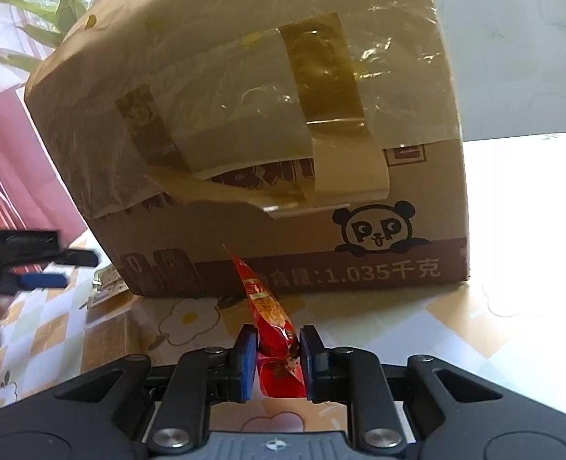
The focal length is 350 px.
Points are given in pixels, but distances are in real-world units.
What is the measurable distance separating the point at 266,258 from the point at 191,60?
0.133 meters

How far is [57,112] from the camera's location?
0.708ft

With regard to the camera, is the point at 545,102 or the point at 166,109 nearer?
the point at 166,109

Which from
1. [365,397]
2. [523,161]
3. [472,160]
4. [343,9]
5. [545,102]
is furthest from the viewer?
[545,102]

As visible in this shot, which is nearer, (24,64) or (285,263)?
(285,263)

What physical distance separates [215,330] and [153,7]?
0.702 feet

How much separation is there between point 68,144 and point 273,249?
0.571 feet

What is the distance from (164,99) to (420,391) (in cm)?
18.7

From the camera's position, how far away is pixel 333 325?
0.218m

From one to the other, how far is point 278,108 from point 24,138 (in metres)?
0.574

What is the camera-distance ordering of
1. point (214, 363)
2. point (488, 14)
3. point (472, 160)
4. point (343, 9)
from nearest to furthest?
point (214, 363) → point (343, 9) → point (472, 160) → point (488, 14)

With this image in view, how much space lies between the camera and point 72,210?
1.965 ft

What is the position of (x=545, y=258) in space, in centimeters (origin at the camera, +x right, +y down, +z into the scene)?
(17.4, 1.7, 19.2)

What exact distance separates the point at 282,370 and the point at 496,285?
14.9 centimetres

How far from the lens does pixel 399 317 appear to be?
0.671ft

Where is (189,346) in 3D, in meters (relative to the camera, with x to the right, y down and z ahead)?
(-0.068, 0.084, 0.245)

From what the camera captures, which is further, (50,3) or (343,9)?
(50,3)

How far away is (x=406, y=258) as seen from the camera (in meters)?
0.205

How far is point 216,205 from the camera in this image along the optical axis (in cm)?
22.4

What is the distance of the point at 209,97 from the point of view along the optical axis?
0.179m

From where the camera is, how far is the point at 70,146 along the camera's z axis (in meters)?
0.231

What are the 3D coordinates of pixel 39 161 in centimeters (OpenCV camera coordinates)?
(-44.0, -13.0, 53.5)

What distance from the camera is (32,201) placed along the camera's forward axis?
0.522 metres
